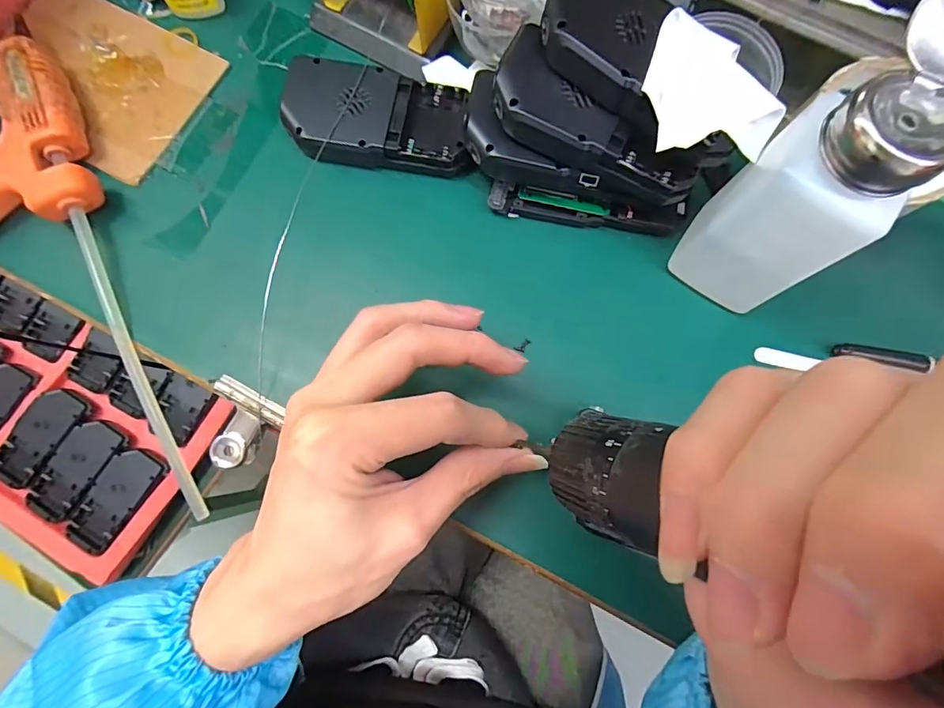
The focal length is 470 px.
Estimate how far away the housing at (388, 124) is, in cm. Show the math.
Edges: (280, 104), (463, 130)
True size ≈ 11.2 cm
Apparent size = √((463 - 280)² + (130 - 104)²) = 185 px
Distance = focal length · true size / apparent size = 470 · 11.2 / 185 = 28.5 cm
